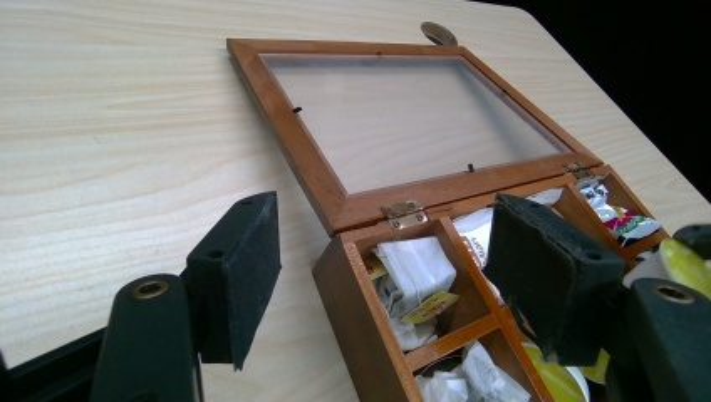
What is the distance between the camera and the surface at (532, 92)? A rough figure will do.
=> 44 cm or so.
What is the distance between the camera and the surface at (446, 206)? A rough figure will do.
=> 21 cm or so.
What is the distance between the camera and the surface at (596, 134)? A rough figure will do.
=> 44 cm or so.
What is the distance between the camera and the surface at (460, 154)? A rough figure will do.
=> 32 cm or so.
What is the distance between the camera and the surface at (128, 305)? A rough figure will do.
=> 6 cm or so.
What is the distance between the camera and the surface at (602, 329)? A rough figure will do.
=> 7 cm or so.
